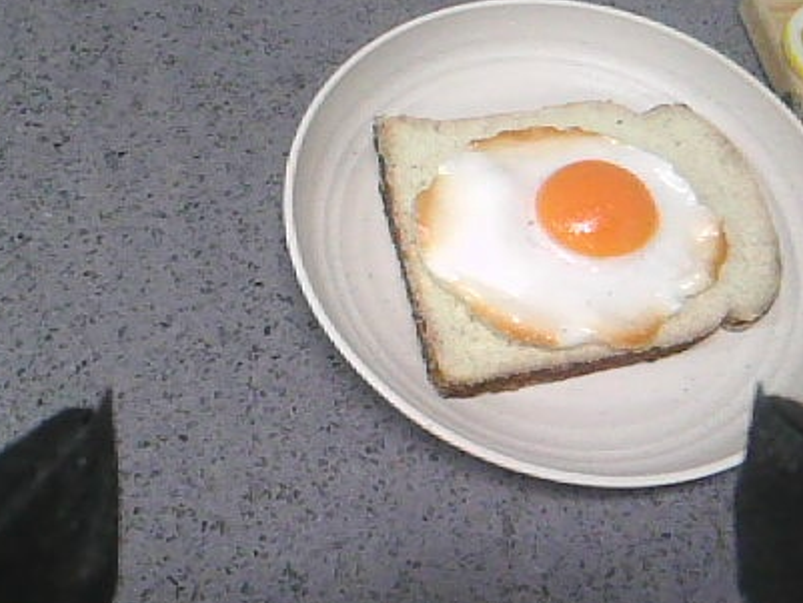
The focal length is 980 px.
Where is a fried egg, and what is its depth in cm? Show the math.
Position in the image: (571, 239)
Opposite edges: (478, 141), (656, 331)
Size in pixels = sqrt((656 - 478)^2 + (331 - 141)^2) = 260 px
Actual size ≈ 8.9 cm
Depth = focal length * actual size / size in pixels = 980 * 8.9 / 260 = 33.5 cm
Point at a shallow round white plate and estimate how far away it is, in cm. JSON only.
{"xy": [665, 421], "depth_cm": 31.7}
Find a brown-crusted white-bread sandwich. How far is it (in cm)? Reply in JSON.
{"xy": [473, 359], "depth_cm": 30.6}
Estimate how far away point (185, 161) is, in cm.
35.6
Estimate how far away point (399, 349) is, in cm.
31.7
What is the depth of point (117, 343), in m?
0.314
